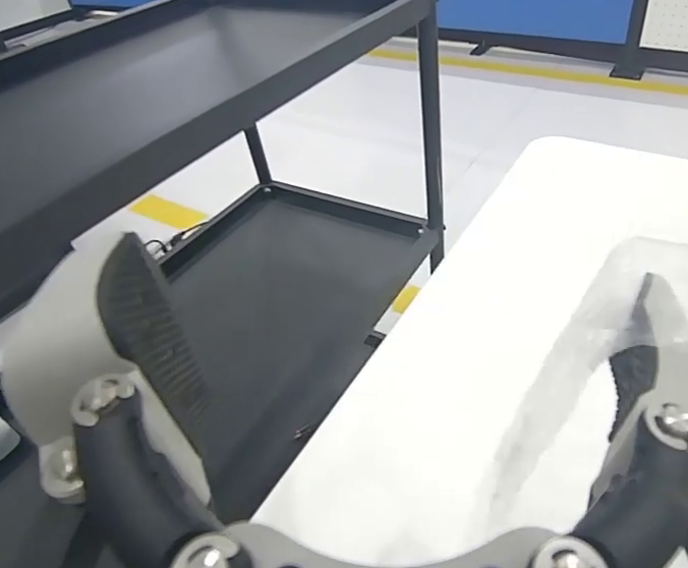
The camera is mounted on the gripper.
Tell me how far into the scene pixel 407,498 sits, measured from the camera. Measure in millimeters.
~240 millimeters
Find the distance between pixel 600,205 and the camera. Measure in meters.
~0.377 meters
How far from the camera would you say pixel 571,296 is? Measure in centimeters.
~31.5 centimeters
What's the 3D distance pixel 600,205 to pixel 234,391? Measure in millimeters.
~463 millimeters
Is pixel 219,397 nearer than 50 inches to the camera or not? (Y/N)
Y
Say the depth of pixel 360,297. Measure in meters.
~0.694 meters
